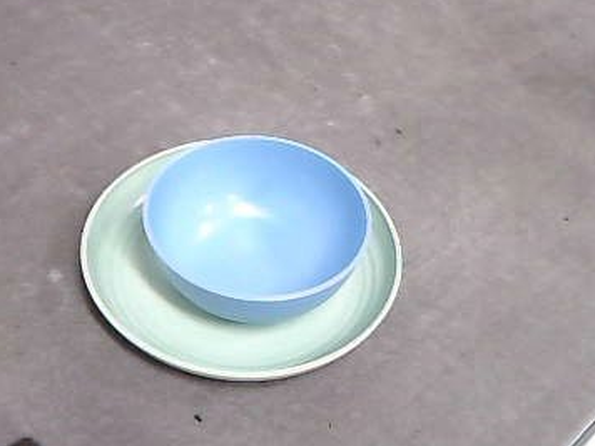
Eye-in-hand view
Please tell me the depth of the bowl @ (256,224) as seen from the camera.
20.3 in

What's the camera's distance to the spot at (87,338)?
17.7 in

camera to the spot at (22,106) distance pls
23.2 in

